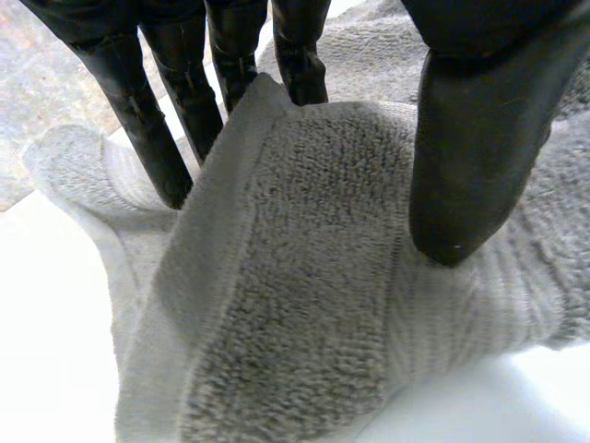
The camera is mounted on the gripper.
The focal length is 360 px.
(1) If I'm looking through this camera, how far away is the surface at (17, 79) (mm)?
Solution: I'd say 445 mm.
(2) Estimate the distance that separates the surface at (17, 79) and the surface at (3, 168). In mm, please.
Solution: Approximately 115 mm.
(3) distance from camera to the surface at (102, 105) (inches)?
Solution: Depth: 20 in.
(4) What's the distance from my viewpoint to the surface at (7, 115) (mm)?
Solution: The camera is 452 mm from the surface at (7, 115).
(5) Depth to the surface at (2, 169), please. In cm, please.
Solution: 47 cm.
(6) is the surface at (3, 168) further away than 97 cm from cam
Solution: No
